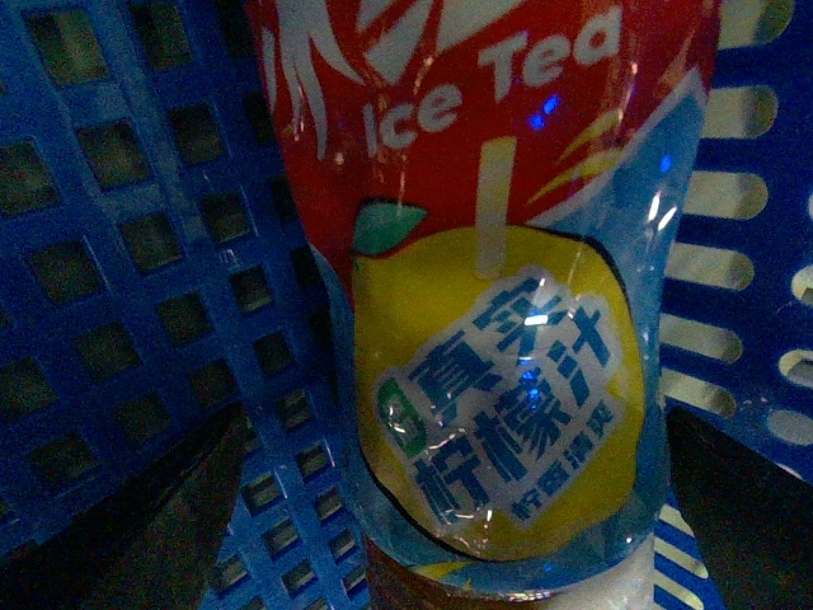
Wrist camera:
(1) Alignment to the blue basket near <127, 254>, two components please: lateral and vertical.
Solution: Left: 2.1 in, up: 1.4 in.
(2) Is the drink near <508, 318> less than 0.9 in from the gripper's fingertips? Answer yes or no.
Solution: No.
